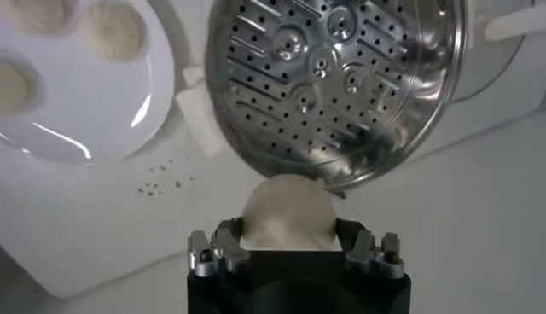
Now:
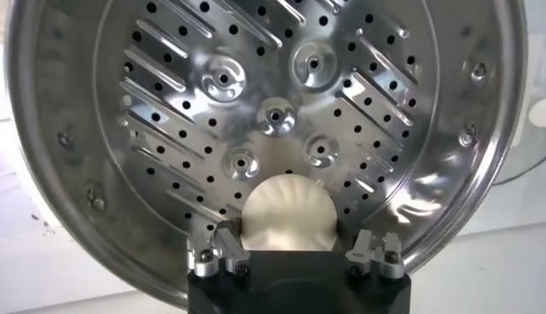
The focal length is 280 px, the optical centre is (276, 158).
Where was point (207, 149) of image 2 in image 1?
[282, 94]
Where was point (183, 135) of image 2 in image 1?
[267, 87]
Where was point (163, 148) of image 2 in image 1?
[255, 99]
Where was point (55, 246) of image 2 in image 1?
[156, 210]
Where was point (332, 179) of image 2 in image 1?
[362, 99]
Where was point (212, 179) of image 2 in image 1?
[287, 115]
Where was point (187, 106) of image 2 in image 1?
[267, 67]
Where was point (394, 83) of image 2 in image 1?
[391, 26]
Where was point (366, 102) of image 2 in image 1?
[376, 42]
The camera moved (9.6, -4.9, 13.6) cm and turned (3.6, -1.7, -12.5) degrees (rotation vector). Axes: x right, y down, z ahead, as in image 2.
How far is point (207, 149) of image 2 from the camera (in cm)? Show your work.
Same point in image 1: (282, 94)
Lens distortion: small
Without the rotation = (282, 94) rotated by (-3.6, 1.7, 12.5) degrees = (302, 116)
Parallax in x = 302 - 207 = 95 px
Pixels from centre = 302 - 276 = 26 px
Depth = (focal length * move right - pixels from centre * move ahead) / parallax = (280 * 9.6 - 26 * 13.6) / 95 = (2688 - 353.6) / 95 = 2334.4 / 95 = 24.6 cm
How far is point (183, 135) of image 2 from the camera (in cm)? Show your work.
Same point in image 1: (267, 87)
Lens distortion: small
Without the rotation = (267, 87) rotated by (-3.6, 1.7, 12.5) degrees = (289, 106)
Parallax in x = 289 - 183 = 106 px
Pixels from centre = 289 - 276 = 13 px
Depth = (focal length * move right - pixels from centre * move ahead) / parallax = (280 * 9.6 - 13 * 13.6) / 106 = (2688 - 176.8) / 106 = 2511.2 / 106 = 23.7 cm
